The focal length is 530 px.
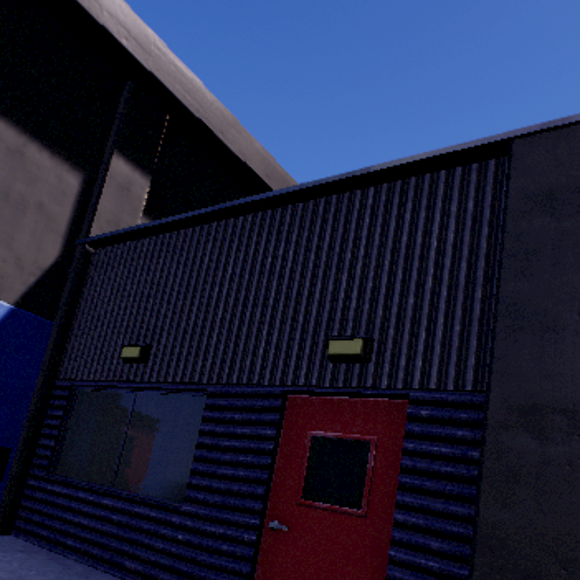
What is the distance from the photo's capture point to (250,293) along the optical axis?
6880 millimetres

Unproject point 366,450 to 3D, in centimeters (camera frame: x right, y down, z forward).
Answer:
(77, 163, 518)

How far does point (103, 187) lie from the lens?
992 centimetres

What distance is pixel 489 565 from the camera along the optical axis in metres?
3.85

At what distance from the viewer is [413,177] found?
6.17 metres

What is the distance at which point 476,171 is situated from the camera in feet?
18.9

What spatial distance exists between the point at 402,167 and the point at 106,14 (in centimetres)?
669

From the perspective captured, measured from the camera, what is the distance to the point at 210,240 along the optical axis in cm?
779

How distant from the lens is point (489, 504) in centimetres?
405

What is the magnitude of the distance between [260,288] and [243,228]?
1073 millimetres

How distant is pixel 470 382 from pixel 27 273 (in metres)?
7.24

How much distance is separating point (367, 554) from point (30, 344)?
6.57 m

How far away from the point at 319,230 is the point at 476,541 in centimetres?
394

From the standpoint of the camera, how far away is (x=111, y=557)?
6.32 m

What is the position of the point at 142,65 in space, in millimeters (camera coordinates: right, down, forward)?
(-2730, -4045, 10412)

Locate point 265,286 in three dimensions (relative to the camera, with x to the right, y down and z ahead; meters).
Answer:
(-0.32, -0.01, 6.77)

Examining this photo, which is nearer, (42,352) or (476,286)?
(476,286)

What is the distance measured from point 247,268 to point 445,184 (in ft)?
8.68

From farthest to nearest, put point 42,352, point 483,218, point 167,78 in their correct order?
point 167,78 > point 42,352 > point 483,218

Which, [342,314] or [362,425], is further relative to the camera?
[342,314]

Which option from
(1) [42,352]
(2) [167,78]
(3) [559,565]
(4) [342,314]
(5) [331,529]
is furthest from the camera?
(2) [167,78]

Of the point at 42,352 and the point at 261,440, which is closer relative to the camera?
the point at 261,440

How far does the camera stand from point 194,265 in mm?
7775
